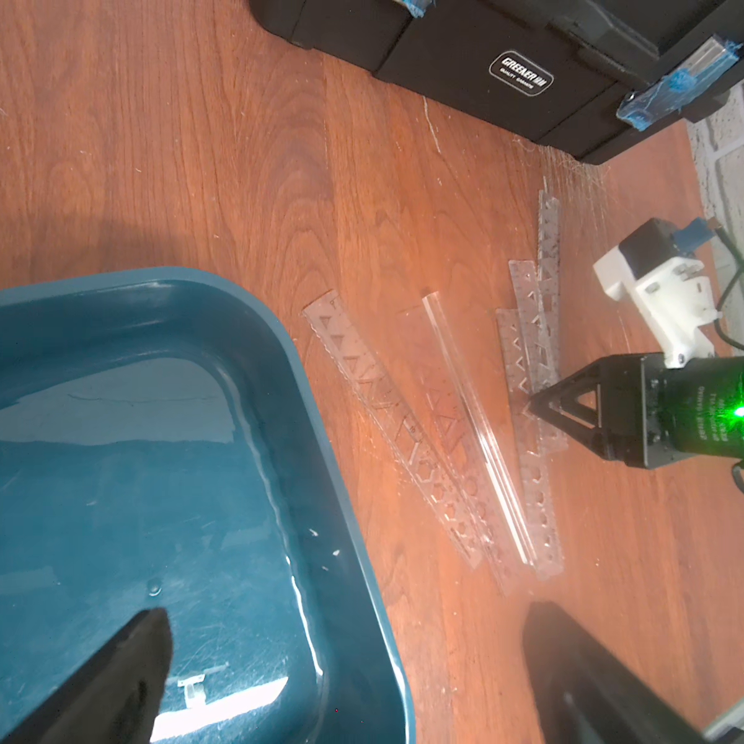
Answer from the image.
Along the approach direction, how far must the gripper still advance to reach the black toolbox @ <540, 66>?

31.5 centimetres

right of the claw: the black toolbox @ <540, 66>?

yes

